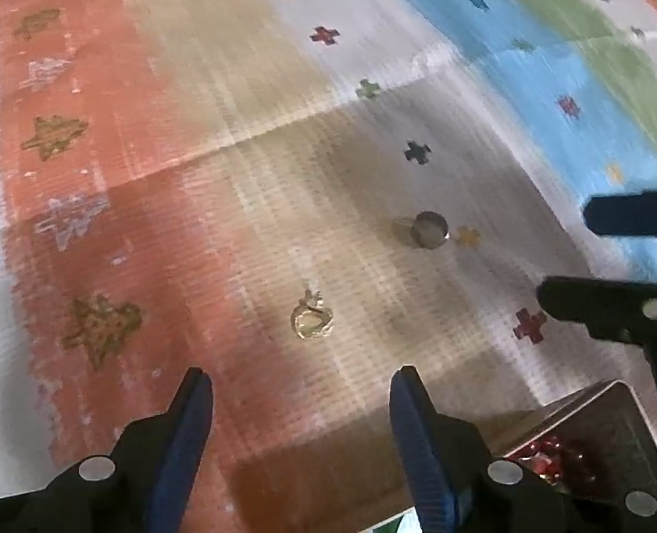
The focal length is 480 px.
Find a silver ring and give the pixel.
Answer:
(428,227)

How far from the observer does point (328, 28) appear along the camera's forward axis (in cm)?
31.1

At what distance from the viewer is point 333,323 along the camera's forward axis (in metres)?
0.23

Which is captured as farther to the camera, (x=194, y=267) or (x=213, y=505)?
(x=194, y=267)

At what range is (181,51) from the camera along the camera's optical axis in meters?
0.29

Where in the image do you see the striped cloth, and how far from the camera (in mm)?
[212, 101], 276 mm

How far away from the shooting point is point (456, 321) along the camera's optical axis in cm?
23.1

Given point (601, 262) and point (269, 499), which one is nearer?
point (269, 499)

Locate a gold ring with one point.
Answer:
(312, 321)

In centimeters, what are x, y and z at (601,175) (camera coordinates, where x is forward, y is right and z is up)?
(28.0, 18.3, 6.0)

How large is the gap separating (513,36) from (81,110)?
32.2 cm

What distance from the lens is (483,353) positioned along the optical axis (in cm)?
22.5

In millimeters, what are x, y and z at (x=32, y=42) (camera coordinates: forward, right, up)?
(290, -226, 174)

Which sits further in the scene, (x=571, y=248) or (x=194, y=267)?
(x=571, y=248)

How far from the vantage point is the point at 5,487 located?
0.17m

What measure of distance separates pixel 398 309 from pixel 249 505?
115 millimetres

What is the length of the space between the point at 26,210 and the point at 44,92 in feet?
0.32

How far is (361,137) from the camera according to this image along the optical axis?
27.2cm

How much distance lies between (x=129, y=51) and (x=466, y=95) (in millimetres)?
232

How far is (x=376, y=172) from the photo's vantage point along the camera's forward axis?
0.26m
